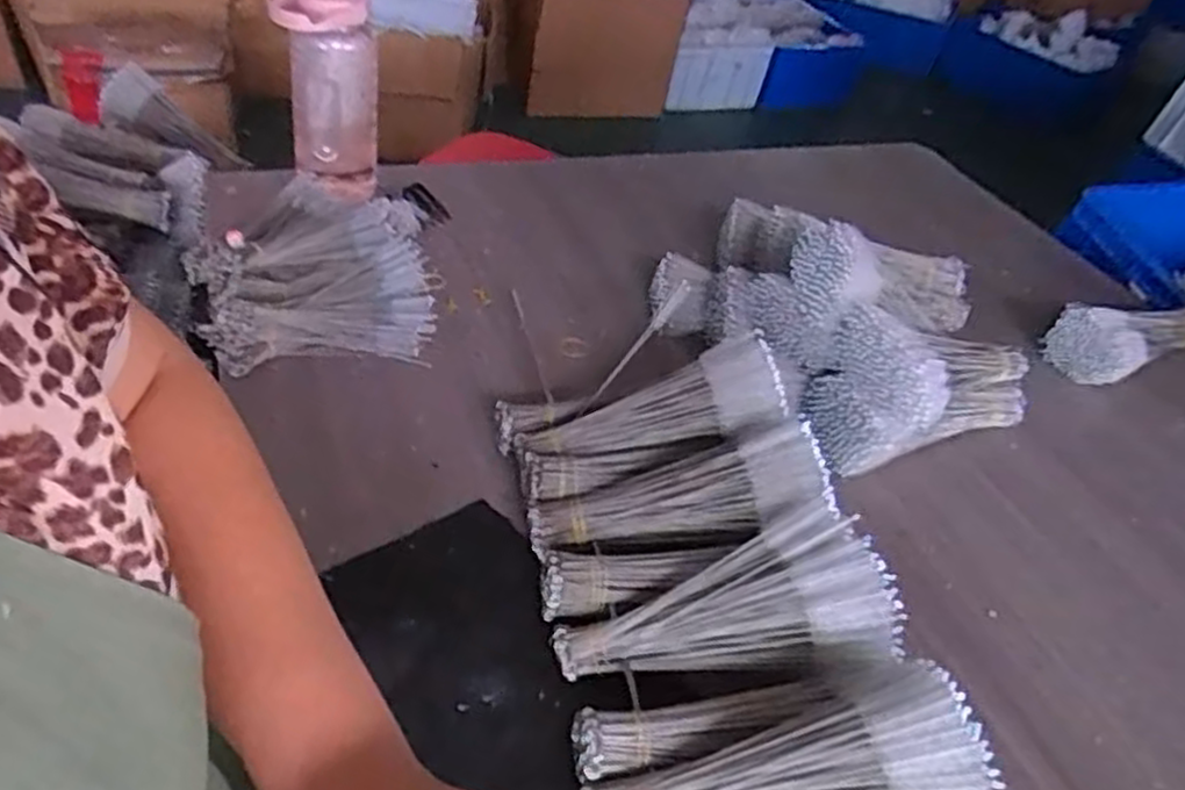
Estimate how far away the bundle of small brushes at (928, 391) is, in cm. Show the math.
Edge pixels: (800, 398), (1024, 398)
True span ≈ 22.8 cm
Apparent span = 1024 - 800 = 224 px
Focal length ≈ 850 px
Depth = focal length · true span / apparent span = 850 · 22.8 / 224 = 86.5 cm
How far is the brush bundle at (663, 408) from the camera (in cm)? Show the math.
Edge pixels: (511, 444), (789, 369)
True span ≈ 26.0 cm
Apparent span = √((789 - 511)² + (444 - 369)²) = 288 px
Depth = focal length · true span / apparent span = 850 · 26.0 / 288 = 76.7 cm
